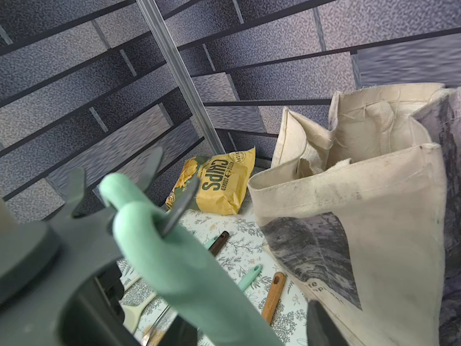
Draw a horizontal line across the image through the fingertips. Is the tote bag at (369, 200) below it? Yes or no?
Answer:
No.
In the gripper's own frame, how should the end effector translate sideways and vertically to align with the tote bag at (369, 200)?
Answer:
Move the gripper 10.4 centimeters right and 4.2 centimeters down.
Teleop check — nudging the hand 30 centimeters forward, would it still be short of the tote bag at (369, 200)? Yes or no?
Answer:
No
